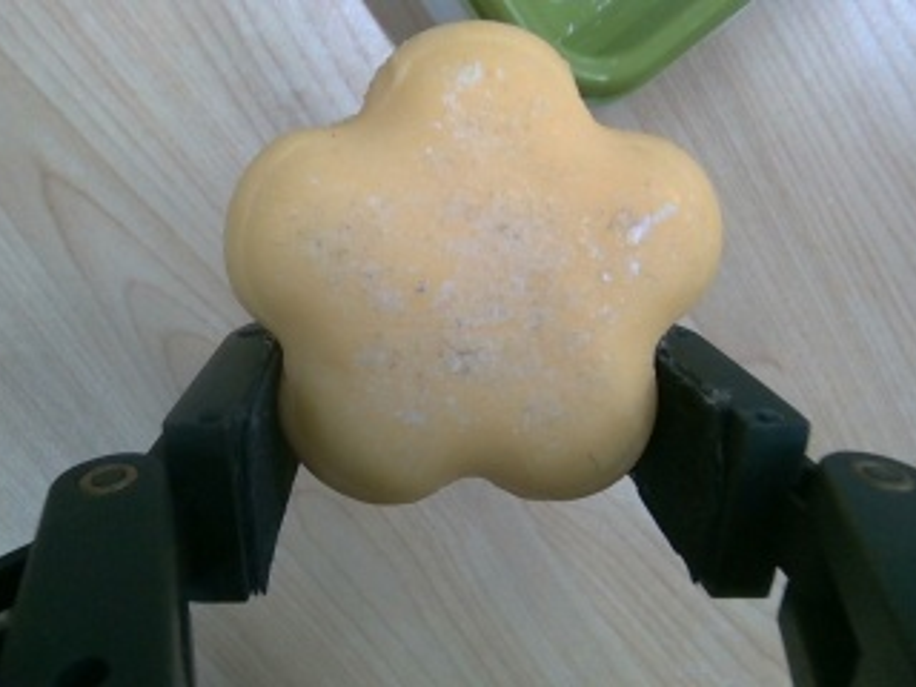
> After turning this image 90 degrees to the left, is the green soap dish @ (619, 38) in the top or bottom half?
top
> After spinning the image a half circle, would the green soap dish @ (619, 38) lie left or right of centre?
left
